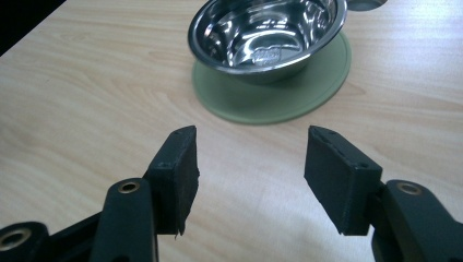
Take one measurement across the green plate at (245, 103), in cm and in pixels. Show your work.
Real span: about 14.2 cm
Edges: (198, 99), (348, 69)
Span in the image = sqrt((348 - 198)^2 + (99 - 69)^2) = 153 px
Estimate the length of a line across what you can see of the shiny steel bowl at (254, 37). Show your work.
Real span: about 11.6 cm
Edges: (189, 41), (329, 41)
Span in the image = 329 - 189 = 140 px
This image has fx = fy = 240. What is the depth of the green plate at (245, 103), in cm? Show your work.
Distance = focal length * real span / span in the image = 240 * 14.2 / 153 = 22.3 cm
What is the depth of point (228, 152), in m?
0.202
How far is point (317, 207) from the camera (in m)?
0.161
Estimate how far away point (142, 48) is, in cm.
32.0
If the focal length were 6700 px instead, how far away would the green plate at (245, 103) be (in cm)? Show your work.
Distance = focal length * real span / span in the image = 6700 * 14.2 / 153 = 621.8 cm
